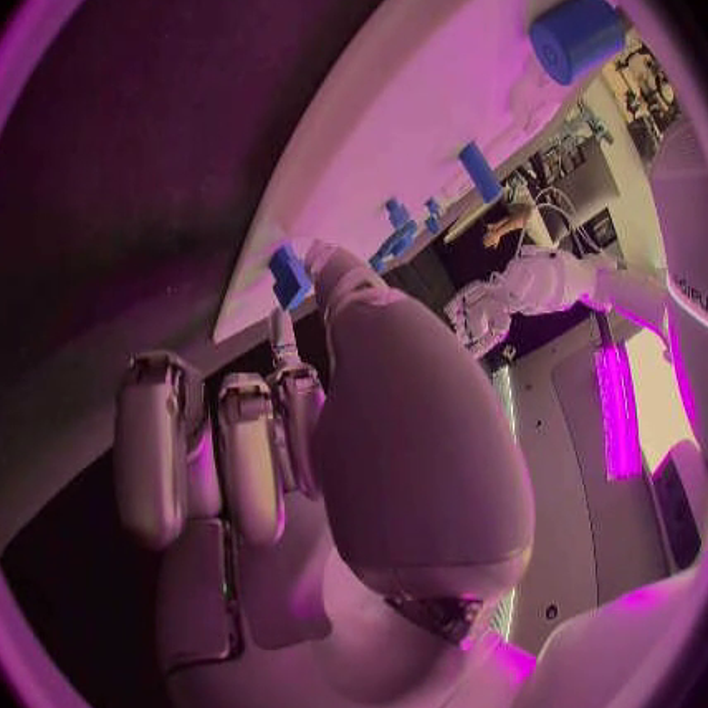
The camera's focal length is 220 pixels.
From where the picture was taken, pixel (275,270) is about 0.129 metres away.
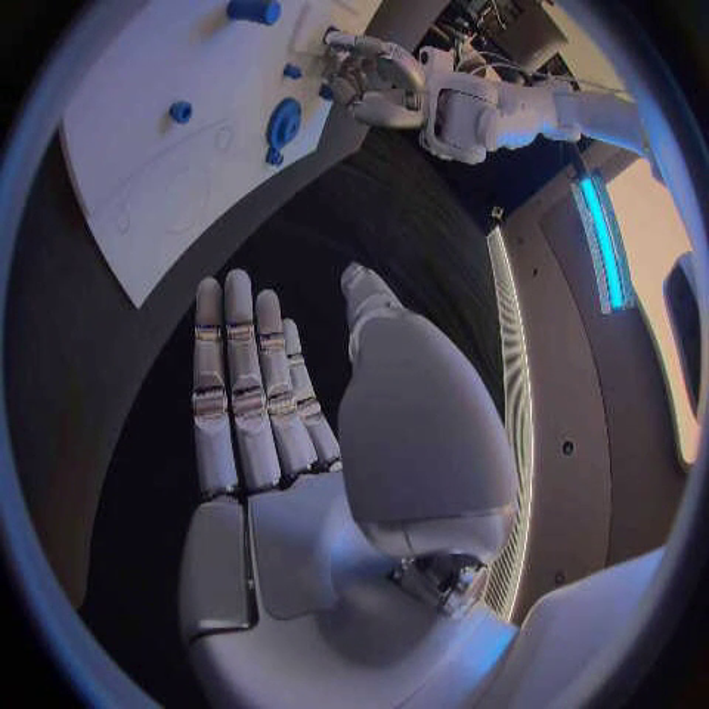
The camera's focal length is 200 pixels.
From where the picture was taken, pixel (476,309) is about 1.451 metres away.
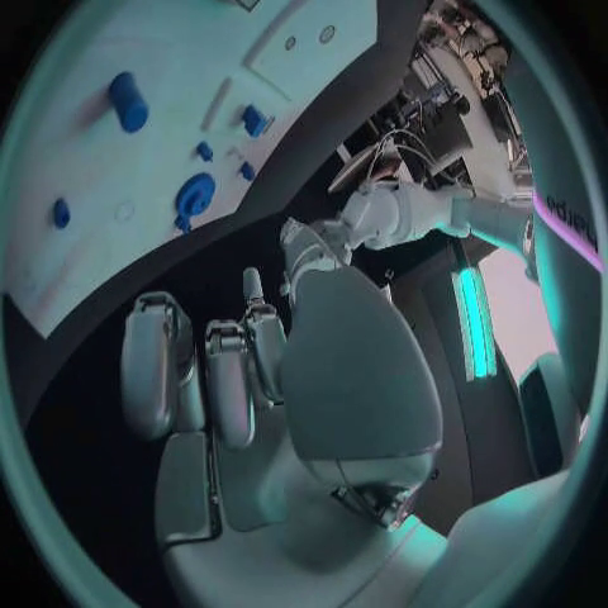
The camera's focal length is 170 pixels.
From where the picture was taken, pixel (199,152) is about 0.146 metres away.
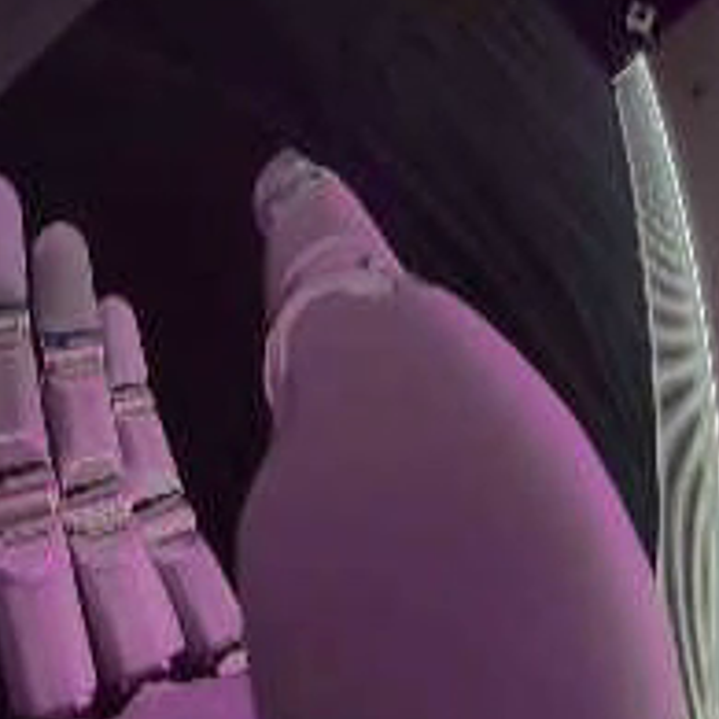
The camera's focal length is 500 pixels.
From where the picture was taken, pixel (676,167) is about 2.182 metres away.
